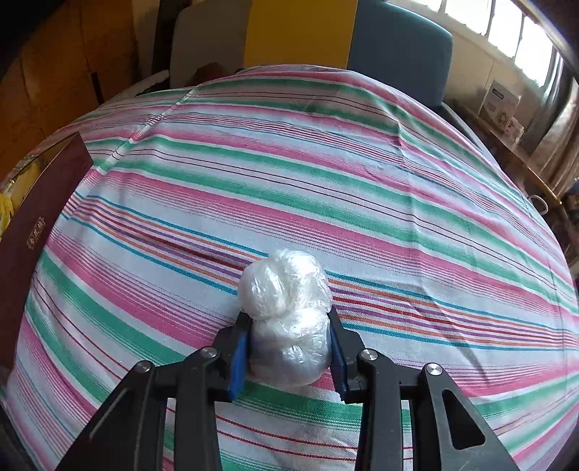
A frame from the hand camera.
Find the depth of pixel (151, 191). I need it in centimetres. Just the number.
16.3
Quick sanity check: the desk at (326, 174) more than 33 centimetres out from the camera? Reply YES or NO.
NO.
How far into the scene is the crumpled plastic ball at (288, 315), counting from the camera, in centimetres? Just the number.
9.5
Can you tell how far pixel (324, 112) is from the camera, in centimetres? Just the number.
25.3
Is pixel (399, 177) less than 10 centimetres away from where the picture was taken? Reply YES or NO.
NO.
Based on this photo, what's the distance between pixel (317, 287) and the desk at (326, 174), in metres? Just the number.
0.125
